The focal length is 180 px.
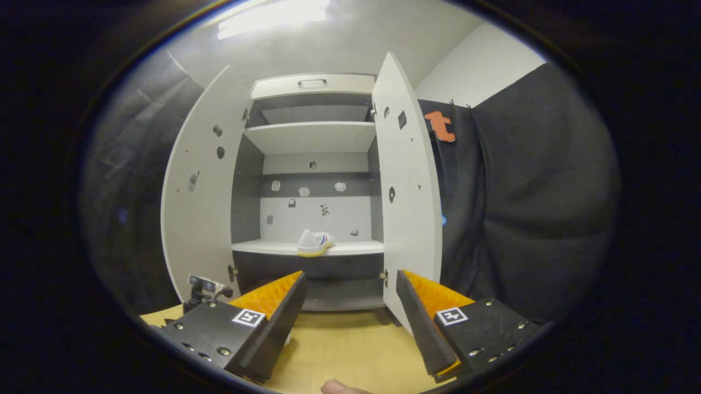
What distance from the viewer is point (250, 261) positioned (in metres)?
0.530

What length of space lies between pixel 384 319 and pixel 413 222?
0.442 m

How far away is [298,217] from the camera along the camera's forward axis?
750mm

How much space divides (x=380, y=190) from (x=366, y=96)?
425mm

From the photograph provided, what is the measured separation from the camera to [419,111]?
254 mm

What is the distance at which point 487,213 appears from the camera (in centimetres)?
86.8

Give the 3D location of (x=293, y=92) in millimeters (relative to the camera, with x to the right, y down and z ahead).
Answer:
(-219, -471, 520)

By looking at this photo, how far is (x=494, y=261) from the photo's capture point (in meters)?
0.759

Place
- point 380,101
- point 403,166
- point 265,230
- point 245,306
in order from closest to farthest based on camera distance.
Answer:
point 245,306, point 403,166, point 380,101, point 265,230

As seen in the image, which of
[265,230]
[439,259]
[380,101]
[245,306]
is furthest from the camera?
[265,230]

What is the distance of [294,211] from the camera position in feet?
2.467

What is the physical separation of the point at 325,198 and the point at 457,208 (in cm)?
75.2

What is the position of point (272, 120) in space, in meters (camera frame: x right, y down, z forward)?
(-0.377, -0.439, 0.695)

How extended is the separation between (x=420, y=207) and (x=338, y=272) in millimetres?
544

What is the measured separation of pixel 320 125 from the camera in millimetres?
540

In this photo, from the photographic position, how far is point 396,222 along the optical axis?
0.374m

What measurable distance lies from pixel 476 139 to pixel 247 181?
137.7 cm

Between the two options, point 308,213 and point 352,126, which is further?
point 308,213

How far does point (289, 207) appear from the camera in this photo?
752 millimetres

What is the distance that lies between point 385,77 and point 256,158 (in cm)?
62.2

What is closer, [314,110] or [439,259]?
[439,259]

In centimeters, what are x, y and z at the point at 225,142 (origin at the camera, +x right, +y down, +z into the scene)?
(-36.5, -19.3, 38.7)

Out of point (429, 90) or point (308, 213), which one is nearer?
point (308, 213)
